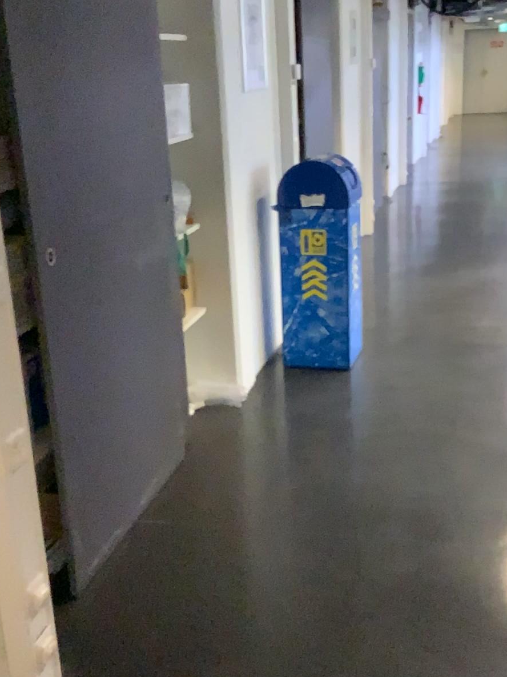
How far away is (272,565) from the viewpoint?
2.95 m

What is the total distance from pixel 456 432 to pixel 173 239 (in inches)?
57.1

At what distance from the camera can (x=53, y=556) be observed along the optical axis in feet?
9.08

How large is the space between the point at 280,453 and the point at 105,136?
1.52m

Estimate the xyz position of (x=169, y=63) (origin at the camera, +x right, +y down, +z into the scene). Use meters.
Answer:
(-0.35, -1.14, 3.85)

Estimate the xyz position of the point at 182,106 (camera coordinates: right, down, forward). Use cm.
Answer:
(-30, -99, 396)

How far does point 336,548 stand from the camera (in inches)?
119

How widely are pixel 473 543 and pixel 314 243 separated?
202 cm

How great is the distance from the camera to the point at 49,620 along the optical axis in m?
2.37

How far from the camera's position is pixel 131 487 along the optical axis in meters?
3.22

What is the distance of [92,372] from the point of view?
289 cm

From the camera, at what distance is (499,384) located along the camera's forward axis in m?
4.40

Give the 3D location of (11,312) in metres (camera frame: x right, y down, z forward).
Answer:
(-0.57, -0.06, 2.19)

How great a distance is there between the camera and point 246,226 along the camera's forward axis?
4597 millimetres

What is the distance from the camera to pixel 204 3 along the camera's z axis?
394 centimetres

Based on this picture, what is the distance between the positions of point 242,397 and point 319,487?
3.55ft
